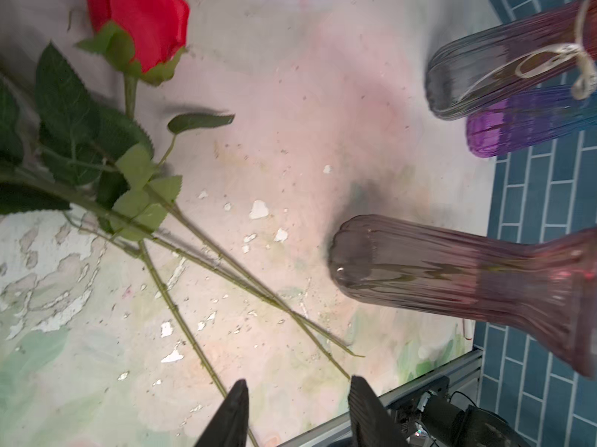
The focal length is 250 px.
Should I advise someone starting from the ribbon at x=571, y=50 to search to the left in the image for the ribbed pink vase at x=404, y=264?
=> Yes.
Reading the picture as a north-up map, is the ribbon at x=571, y=50 further north than the ribbed pink vase at x=404, y=264?
=> Yes.
If you swept your gaze across the photo from one side edge to the other, which edge, right or left, should you start from to reach the ribbon at x=571, y=50 as late as possible?
=> Left.
Reading the image line by line, starting at the top like a page of text, which of the green stem at x=145, y=258 or the ribbon at x=571, y=50 comes later?
=> The green stem.
If a cloth is pulled across the picture starting from the left edge, which gets covered first: the ribbed pink vase at x=404, y=264 or the green stem at x=145, y=258?
=> The green stem.
If I add a logo on one half, which half makes it overlap the green stem at x=145, y=258, left or right?
=> Left.
